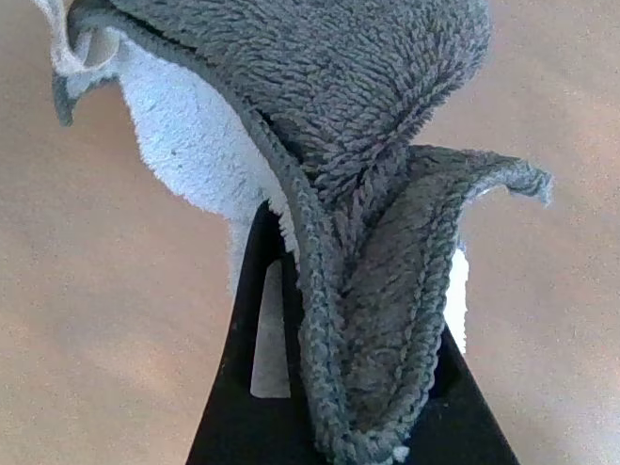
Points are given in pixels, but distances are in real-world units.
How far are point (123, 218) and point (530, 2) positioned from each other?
24.6 centimetres

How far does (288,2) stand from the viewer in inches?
4.39

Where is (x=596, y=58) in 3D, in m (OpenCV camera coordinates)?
(0.167, -0.102, 0.369)

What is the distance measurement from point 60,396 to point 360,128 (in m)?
0.26

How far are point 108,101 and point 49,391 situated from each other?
0.15 meters

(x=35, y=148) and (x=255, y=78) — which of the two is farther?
(x=35, y=148)

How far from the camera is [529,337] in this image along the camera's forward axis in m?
0.42

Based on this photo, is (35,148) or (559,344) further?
(559,344)

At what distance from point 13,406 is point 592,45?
37.3 cm

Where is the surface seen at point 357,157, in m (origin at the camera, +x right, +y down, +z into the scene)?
(0.008, -0.013, 0.108)

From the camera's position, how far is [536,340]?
1.378 ft

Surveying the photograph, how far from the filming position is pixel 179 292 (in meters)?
0.31

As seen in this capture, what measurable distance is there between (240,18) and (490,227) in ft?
0.97

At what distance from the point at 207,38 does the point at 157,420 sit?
0.855ft

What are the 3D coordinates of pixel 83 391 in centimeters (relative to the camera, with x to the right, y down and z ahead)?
(-11.6, 8.1, 30.3)

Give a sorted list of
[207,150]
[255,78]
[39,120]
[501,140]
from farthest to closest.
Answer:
[501,140]
[39,120]
[207,150]
[255,78]

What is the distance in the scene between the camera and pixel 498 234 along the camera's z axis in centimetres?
38.2

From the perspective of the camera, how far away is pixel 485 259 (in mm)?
382

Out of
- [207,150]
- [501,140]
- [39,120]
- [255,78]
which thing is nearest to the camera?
[255,78]

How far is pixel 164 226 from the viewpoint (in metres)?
0.30

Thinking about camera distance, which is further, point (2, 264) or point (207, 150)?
point (2, 264)

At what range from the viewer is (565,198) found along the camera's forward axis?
0.40 meters

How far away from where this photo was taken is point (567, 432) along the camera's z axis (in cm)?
46.1
